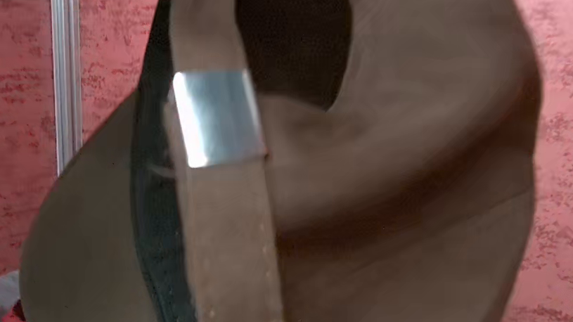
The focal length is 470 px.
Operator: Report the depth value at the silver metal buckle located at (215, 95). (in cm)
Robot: I'd say 11.6 cm.
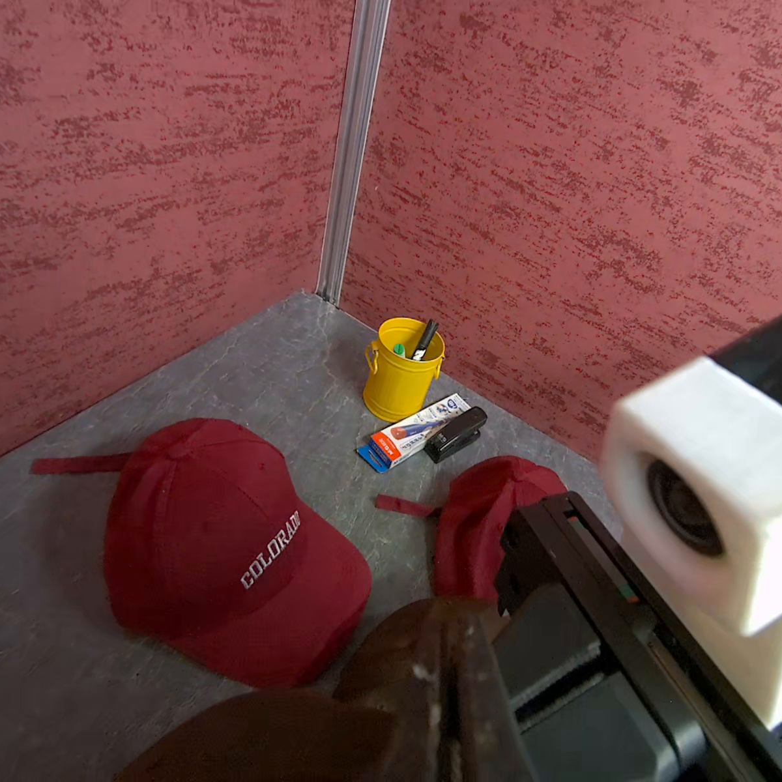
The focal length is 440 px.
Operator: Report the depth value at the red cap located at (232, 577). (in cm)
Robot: I'd say 37.1 cm.
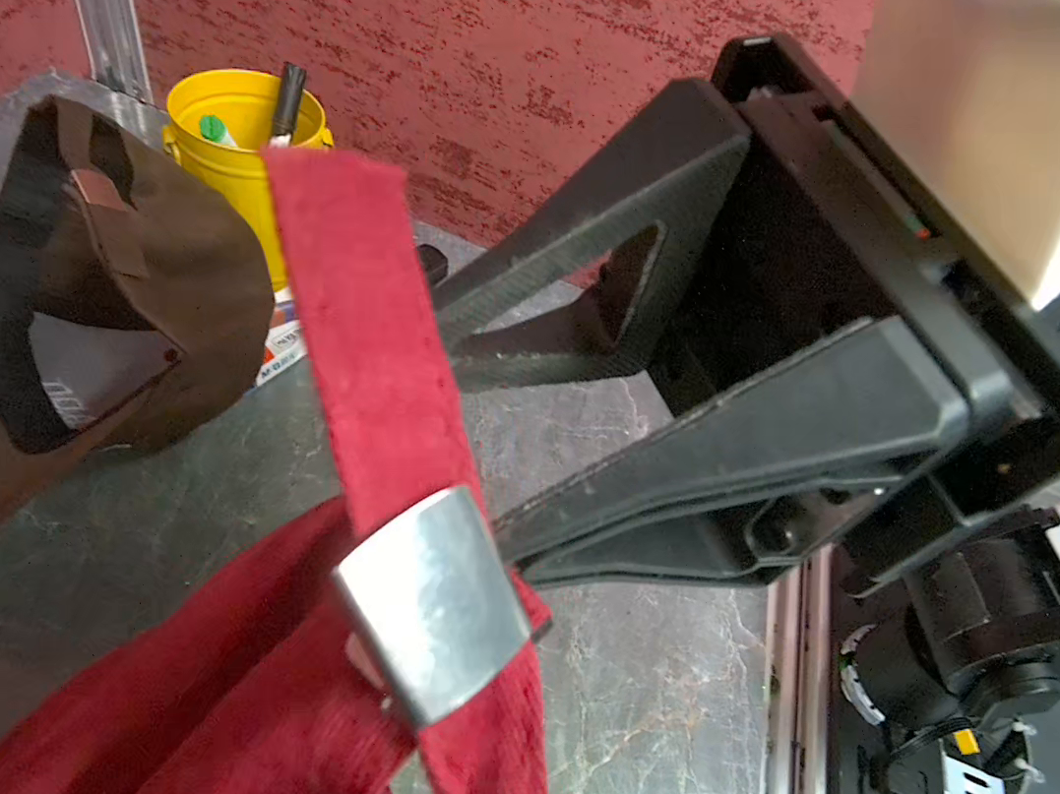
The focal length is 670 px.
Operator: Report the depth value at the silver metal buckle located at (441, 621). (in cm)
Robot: I'd say 8.1 cm.
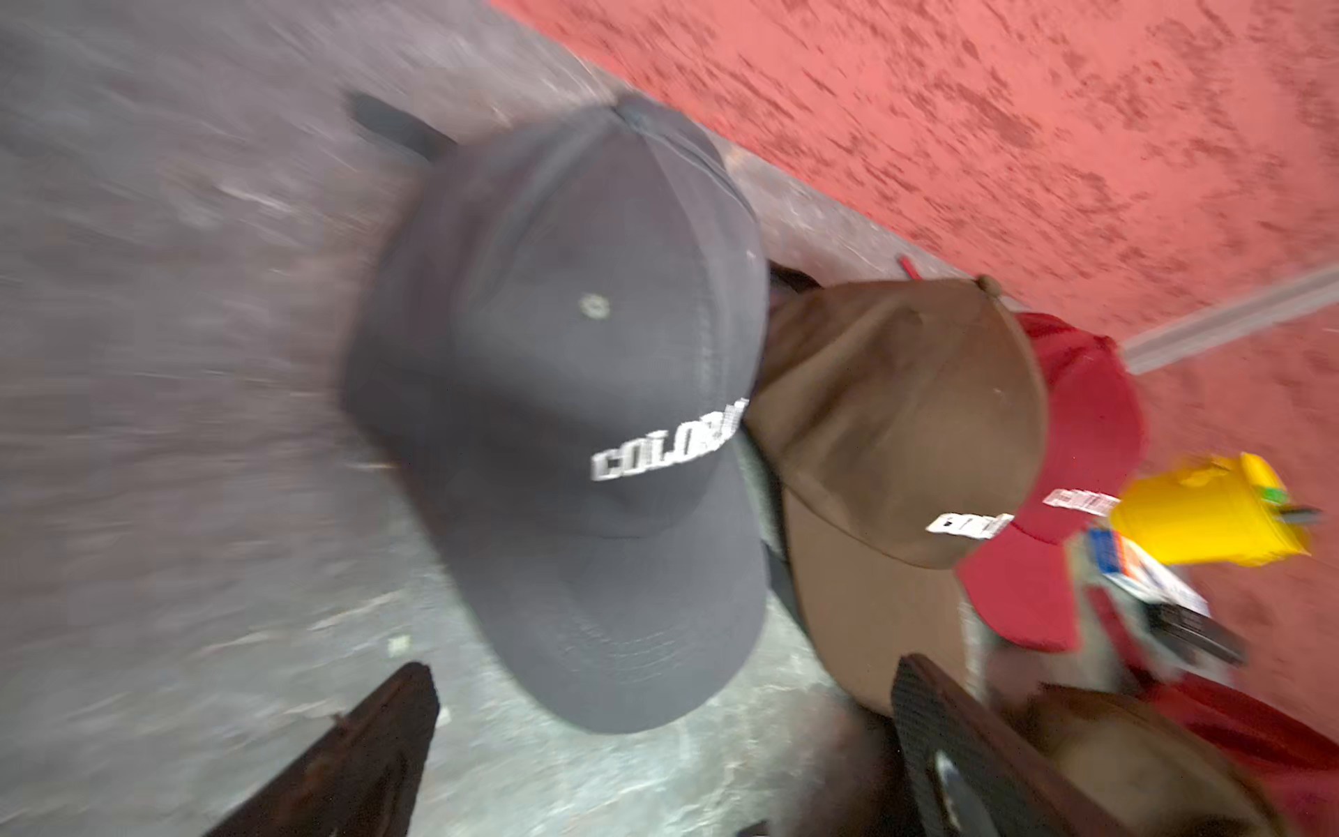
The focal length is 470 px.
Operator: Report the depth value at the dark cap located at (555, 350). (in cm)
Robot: I'd say 14.3 cm.
